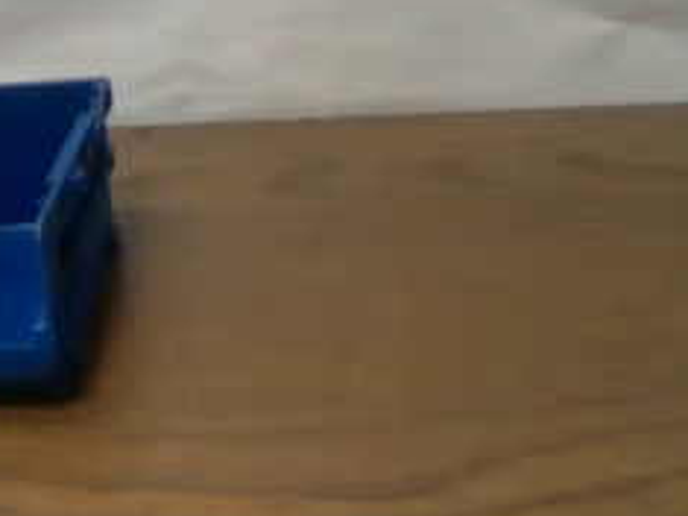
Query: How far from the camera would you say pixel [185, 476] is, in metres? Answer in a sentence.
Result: The depth of pixel [185, 476] is 0.35 m.
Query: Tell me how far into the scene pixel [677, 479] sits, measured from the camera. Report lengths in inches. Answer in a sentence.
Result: The range from the camera to pixel [677, 479] is 14 in.
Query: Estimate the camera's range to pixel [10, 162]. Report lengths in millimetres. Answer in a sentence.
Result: Seen from the camera, pixel [10, 162] lies at a depth of 475 mm.
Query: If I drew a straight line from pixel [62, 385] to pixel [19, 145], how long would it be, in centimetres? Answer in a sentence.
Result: Pixel [19, 145] lies at a distance from pixel [62, 385] of about 15 cm.
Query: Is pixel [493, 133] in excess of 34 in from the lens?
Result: no
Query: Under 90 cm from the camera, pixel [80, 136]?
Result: yes
